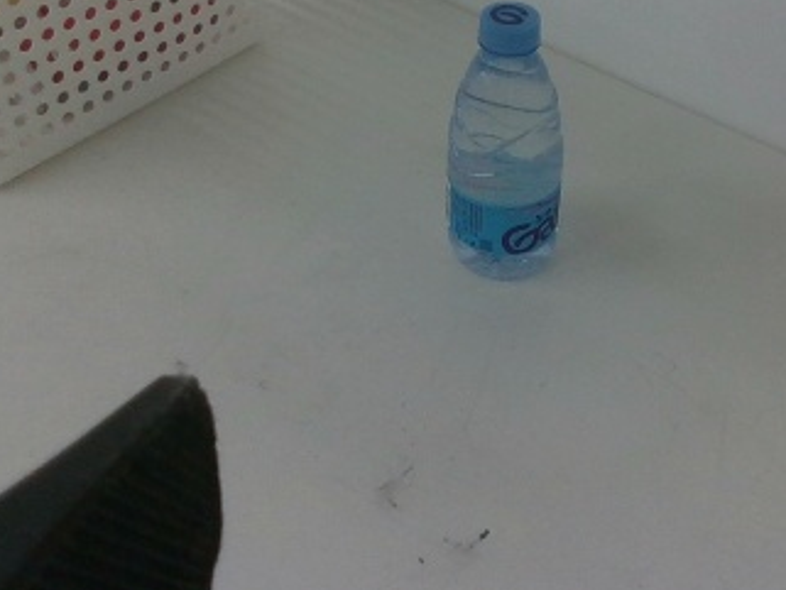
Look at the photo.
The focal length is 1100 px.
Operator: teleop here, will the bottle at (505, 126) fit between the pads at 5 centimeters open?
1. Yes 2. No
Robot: 2.
